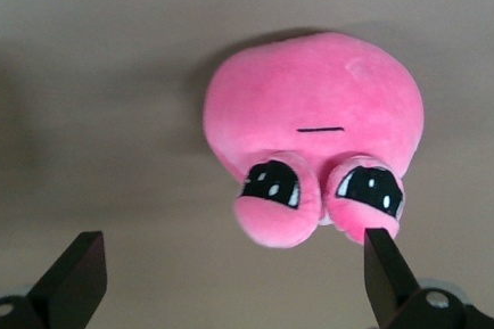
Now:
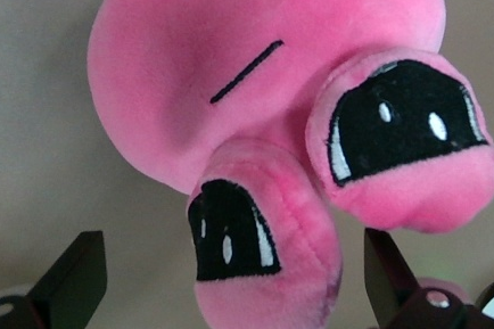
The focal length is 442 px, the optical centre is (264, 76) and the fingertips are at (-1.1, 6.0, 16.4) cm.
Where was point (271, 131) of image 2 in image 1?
[314, 160]
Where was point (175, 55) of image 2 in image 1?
[298, 99]
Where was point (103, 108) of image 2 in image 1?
[221, 98]
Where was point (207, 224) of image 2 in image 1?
[266, 176]
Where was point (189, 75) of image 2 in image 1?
[296, 112]
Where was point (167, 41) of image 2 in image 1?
[298, 92]
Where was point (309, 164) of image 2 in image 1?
[323, 183]
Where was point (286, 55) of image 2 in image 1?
[342, 136]
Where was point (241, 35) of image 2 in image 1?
[331, 114]
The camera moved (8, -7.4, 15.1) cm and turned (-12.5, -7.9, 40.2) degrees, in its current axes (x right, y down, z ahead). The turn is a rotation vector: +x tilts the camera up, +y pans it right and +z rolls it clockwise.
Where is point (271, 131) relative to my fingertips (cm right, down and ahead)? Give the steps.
Same point in image 1: (314, 160)
Lens distortion: small
Corrected for the turn = (314, 160) rotated by (12.5, 7.9, -40.2) degrees = (383, -3)
Parallax in y = -3 - 131 = -134 px
Pixels from centre = -3 - 76 = -79 px
Depth = (focal length * move down - pixels from centre * move ahead) / parallax = (442 * (-7.4) - (-79) * 15.1) / (-134) = (-3270.8 - (-1192.9)) / (-134) = -2077.9 / (-134) = 15.5 cm
Right of the camera = (x - centre x) * depth / focal length = (271 - 264) * 15.5 / 442 = 0.2 cm
Down from the camera = (y - centre y) * depth / focal length = (131 - 76) * 15.5 / 442 = 1.9 cm
Offset = (right, down, depth) - fingertips = (0.2, 1.9, 15.5) - (-1.1, 6.0, 16.4) = (1.3, -4.1, -0.9) cm
Would the fingertips close on that exact spot? no
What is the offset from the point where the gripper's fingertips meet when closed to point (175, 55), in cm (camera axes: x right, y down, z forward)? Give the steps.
Same point in image 1: (298, 99)
Lens distortion: small
Corrected for the turn = (298, 99) rotated by (12.5, 7.9, -40.2) degrees = (330, -41)
Parallax in x = 330 - 175 = 155 px
Pixels from centre = 330 - 264 = 66 px
Depth = (focal length * move right - pixels from centre * move ahead) / parallax = (442 * 8 - 66 * 15.1) / 155 = (3536 - 996.6) / 155 = 2539.4 / 155 = 16.4 cm
Right of the camera = (x - centre x) * depth / focal length = (175 - 264) * 16.4 / 442 = -3.3 cm
Down from the camera = (y - centre y) * depth / focal length = (55 - 76) * 16.4 / 442 = -0.8 cm
Offset = (right, down, depth) - fingertips = (-3.3, -0.8, 16.4) - (-1.1, 6.0, 16.4) = (-2.2, -6.8, 0.0) cm
Would the fingertips close on that exact spot? no
